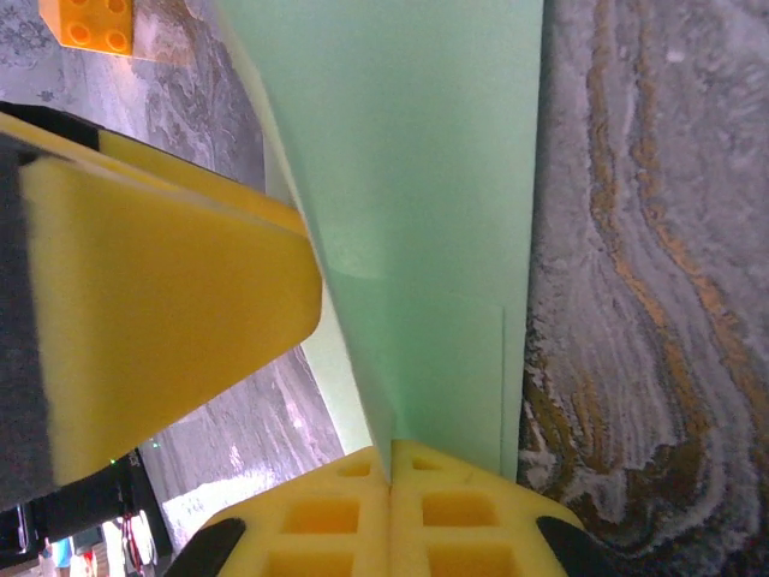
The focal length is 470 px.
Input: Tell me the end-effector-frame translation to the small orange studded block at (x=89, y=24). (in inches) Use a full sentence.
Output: The move that takes the tool tip to the small orange studded block at (x=89, y=24), in its own frame, is 5.8 inches left, 3.6 inches up and 7.6 inches forward.
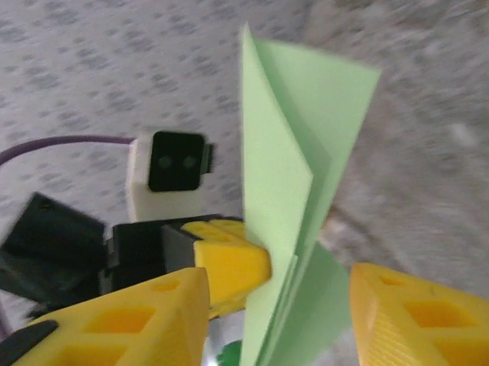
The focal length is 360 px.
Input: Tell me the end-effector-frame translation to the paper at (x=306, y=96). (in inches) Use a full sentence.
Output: The move that takes the tool tip to the paper at (x=306, y=96), in its own frame, is 0.6 inches right, 0.8 inches up and 3.9 inches forward.
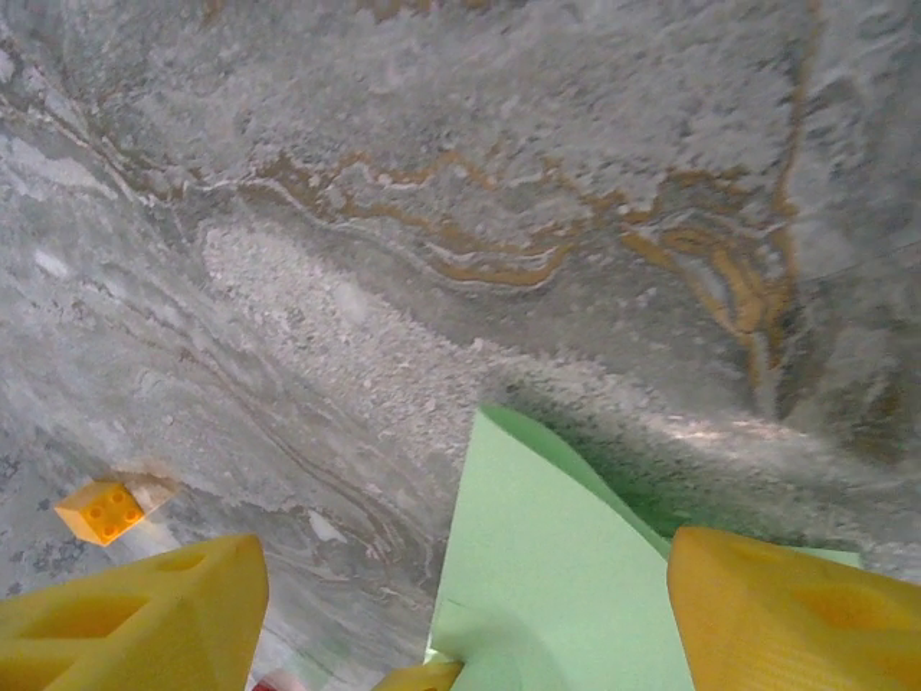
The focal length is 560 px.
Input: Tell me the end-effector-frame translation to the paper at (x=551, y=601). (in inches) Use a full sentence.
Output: The move that takes the tool tip to the paper at (x=551, y=601), in its own frame, is 1.0 inches right, 2.6 inches down and 1.9 inches forward.
